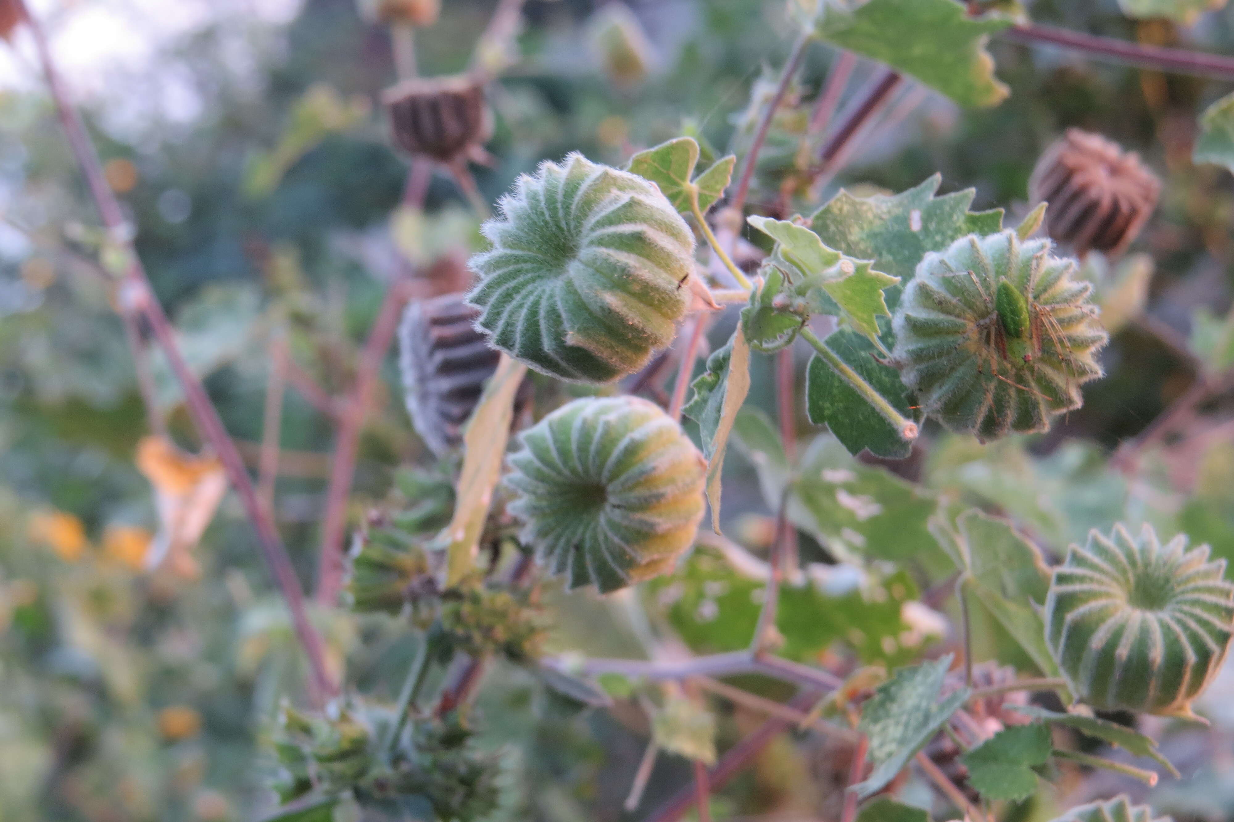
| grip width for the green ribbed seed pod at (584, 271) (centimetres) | 1.7 |
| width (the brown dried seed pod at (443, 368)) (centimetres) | 1.6 |
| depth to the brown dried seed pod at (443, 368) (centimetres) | 12.6 |
